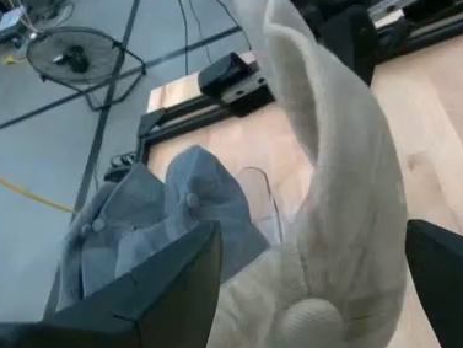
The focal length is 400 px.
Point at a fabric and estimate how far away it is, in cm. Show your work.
Pixel: (141, 213)
Endpoints: (66, 238), (247, 207)
Size in pixels = sqrt((247 - 66)**2 + (238 - 207)**2) = 184 px
Real size ~ 20.5 cm
Depth = focal length * real size / size in pixels = 400 * 20.5 / 184 = 44.6 cm
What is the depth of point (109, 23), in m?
3.47
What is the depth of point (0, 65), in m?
3.97
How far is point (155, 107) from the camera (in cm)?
89.6
